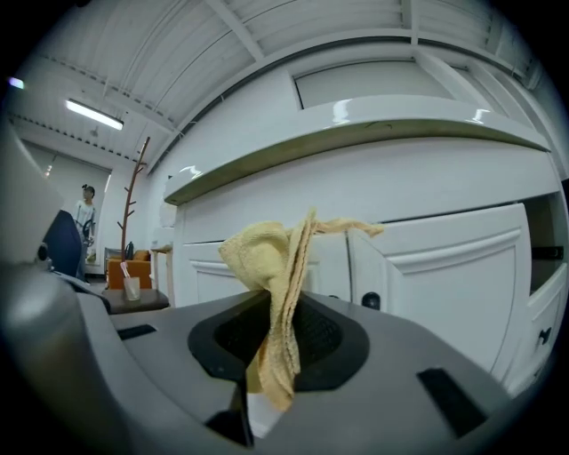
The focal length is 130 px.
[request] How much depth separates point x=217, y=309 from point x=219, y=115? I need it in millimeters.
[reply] 1273
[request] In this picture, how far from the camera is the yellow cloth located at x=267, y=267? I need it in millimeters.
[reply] 103
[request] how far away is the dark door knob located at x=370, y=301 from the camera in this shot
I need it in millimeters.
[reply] 100
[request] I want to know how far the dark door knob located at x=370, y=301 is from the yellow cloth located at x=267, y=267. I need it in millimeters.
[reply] 99
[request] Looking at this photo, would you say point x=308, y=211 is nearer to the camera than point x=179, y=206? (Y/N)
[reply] Y
